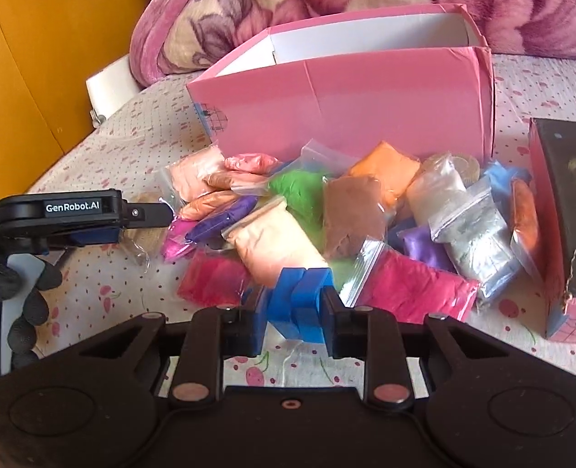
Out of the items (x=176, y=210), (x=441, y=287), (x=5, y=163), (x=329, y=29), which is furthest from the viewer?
(x=5, y=163)

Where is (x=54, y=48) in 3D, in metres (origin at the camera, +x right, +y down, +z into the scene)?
(-0.855, -0.659, 0.877)

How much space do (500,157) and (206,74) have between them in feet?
0.98

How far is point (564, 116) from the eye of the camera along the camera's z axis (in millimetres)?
266

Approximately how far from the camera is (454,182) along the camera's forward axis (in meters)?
0.19

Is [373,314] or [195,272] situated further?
[195,272]

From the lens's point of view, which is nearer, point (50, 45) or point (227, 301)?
point (227, 301)

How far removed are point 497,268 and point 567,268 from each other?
4.1cm

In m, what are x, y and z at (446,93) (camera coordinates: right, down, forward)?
(0.118, -0.103, 0.218)

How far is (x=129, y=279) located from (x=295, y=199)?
155 mm

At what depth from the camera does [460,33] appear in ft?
1.06

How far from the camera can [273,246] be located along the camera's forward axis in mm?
208

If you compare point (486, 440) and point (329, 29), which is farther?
point (329, 29)

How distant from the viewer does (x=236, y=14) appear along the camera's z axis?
1.993 ft

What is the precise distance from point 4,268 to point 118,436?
7.46 inches

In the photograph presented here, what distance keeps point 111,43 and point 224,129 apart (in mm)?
1208

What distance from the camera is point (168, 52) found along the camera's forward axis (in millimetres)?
728

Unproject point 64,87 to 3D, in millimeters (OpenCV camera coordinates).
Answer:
(-824, -524, 963)

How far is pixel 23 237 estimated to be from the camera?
0.537ft

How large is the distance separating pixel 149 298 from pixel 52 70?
1.17 m

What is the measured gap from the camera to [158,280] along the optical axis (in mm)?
255

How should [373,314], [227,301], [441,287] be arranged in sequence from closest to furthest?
[373,314], [441,287], [227,301]

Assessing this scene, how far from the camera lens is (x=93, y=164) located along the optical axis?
20.68 inches
